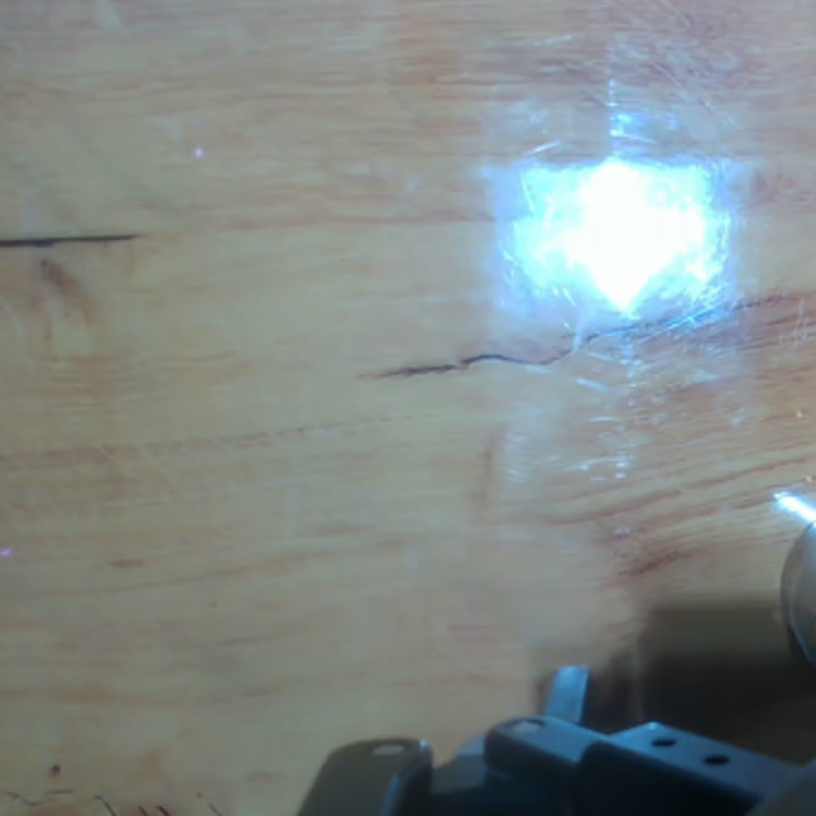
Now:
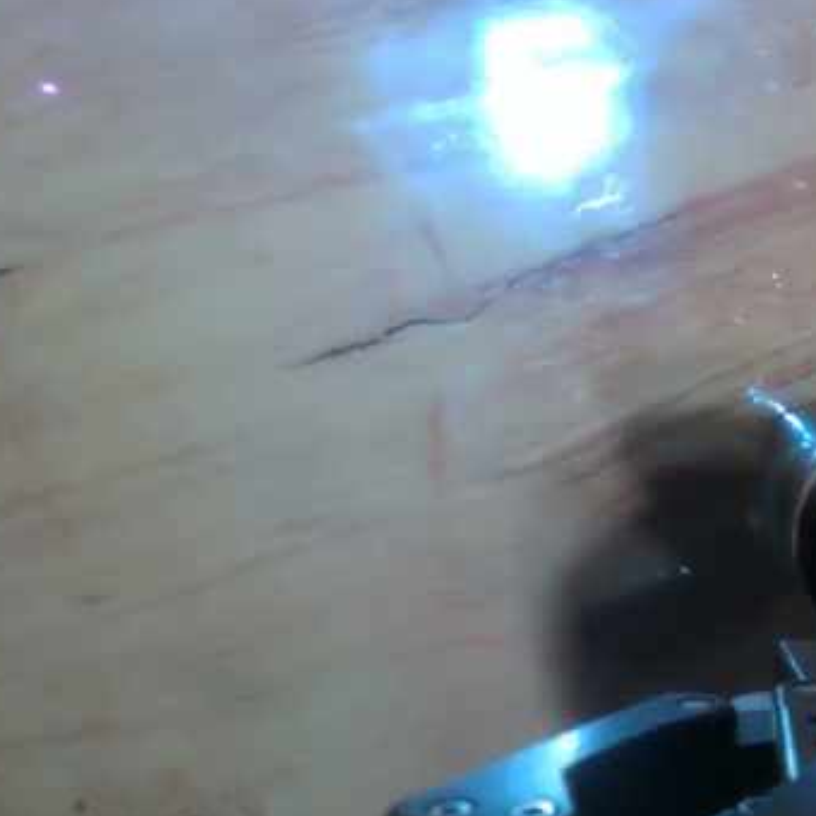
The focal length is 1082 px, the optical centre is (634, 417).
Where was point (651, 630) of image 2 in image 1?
[657, 707]
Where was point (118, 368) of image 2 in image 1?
[208, 346]
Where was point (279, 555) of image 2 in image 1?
[312, 556]
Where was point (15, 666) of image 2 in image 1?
[34, 614]
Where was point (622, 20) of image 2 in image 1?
[742, 119]
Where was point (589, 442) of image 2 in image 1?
[632, 505]
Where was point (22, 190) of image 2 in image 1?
[164, 169]
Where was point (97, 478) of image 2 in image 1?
[160, 447]
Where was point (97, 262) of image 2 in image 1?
[213, 246]
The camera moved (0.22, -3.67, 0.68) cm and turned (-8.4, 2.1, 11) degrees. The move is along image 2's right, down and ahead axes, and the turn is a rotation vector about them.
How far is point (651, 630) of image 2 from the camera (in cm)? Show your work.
In image 1: (657, 707)
Lens distortion: small
Without the rotation = (657, 707) rotated by (8.4, -2.1, -11) degrees = (656, 537)
Shift in y = 537 − 630 = -93 px
Pixels from centre = 537 − 417 = 120 px
Depth = (focal length × move down − pixels from centre × move ahead) / shift = (1082 × (-3.67) − 120 × 0.68) / (-93) = (-3970.94 − 81.6) / (-93) = -4052.54 / (-93) = 43.6 cm
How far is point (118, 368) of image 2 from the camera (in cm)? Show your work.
In image 1: (208, 346)
Lens distortion: small
Without the rotation = (208, 346) rotated by (8.4, -2.1, -11) degrees = (133, 273)
Shift in y = 273 − 368 = -95 px
Pixels from centre = 273 − 417 = -144 px
Depth = (focal length × move down − pixels from centre × move ahead) / shift = (1082 × (-3.67) − (-144) × 0.68) / (-95) = (-3970.94 − (-97.92)) / (-95) = -3873.02 / (-95) = 40.8 cm
